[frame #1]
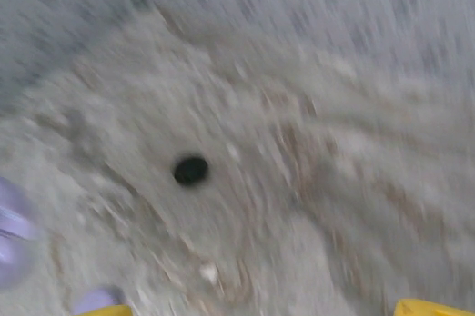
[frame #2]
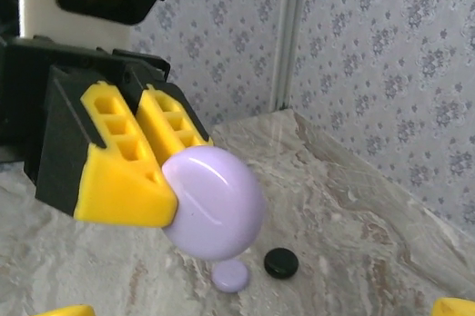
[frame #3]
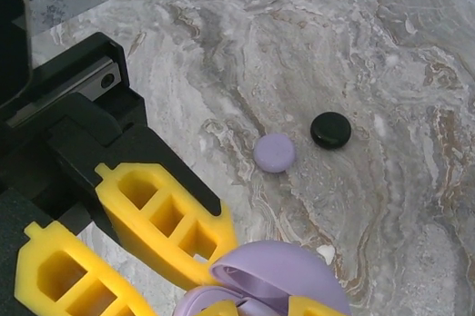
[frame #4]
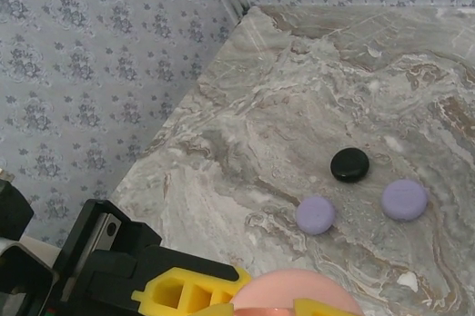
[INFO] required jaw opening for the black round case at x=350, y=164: 4.8cm
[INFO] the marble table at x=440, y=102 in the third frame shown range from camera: 45.8cm
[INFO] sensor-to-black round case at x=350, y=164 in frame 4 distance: 45.3cm
